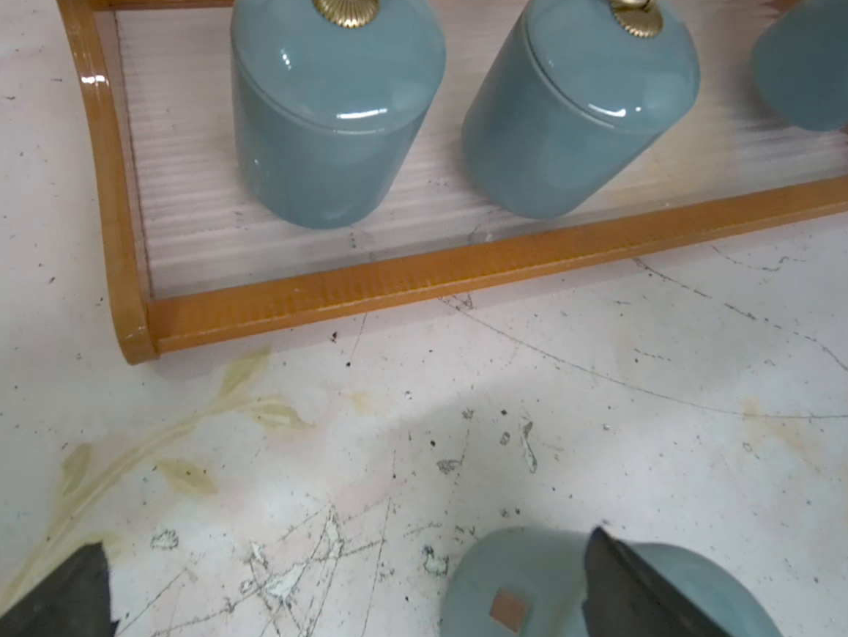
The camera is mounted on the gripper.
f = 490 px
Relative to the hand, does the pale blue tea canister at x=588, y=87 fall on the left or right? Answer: right
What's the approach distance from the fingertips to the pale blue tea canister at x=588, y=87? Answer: 133mm
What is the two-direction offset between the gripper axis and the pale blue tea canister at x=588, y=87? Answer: right 88mm, up 69mm
